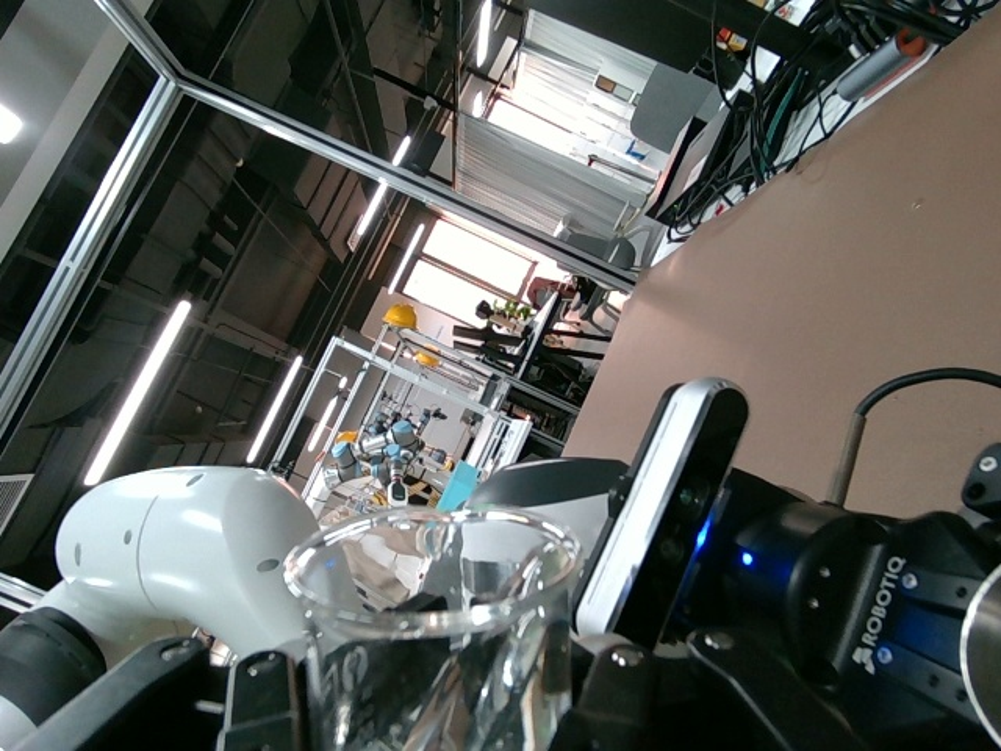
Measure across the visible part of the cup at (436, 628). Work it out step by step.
True span ≈ 4.6 cm
Edge pixels: (308, 628), (570, 628)
Span in the image = 570 - 308 = 262 px
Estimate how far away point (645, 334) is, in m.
1.120
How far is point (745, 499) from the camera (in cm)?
18.9
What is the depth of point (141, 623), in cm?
45.2
